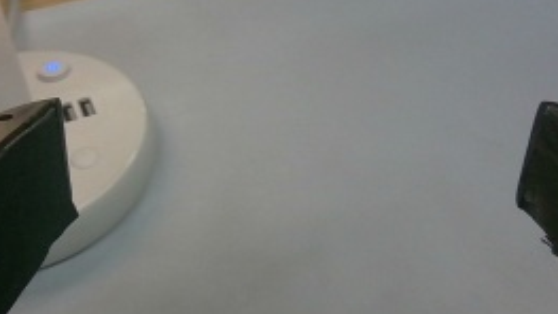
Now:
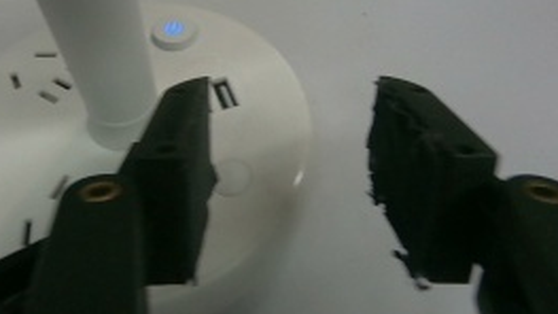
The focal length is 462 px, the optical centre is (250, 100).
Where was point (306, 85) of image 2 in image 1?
[160, 106]
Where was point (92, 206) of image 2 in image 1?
on the gripper
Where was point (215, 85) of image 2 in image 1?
[81, 103]
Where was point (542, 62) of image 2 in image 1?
[334, 80]
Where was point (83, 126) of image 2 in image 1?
out of view
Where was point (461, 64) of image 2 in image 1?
[277, 85]
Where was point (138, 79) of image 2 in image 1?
[15, 93]
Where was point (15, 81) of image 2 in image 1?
out of view
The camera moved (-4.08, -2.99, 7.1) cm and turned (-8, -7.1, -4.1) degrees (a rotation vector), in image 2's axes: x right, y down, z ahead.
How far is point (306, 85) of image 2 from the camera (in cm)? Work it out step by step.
In image 1: (160, 106)
Lens distortion: small
Corrected for the turn = (160, 106) rotated by (8, 7.1, 4.1) degrees = (220, 37)
Shift in x = 220 − 306 = -86 px
Pixels from centre = 220 − 250 = -30 px
Depth = (focal length × move right − pixels from centre × move ahead) ÷ shift = (462 × (-4.08) − (-30) × 7.1) ÷ (-86) = (-1884.96 − (-213)) ÷ (-86) = -1671.96 ÷ (-86) = 19.4 cm
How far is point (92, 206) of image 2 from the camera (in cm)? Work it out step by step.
In image 1: it moves with the camera, so can't triangulate
Depth by eye ≈ 6.8 cm
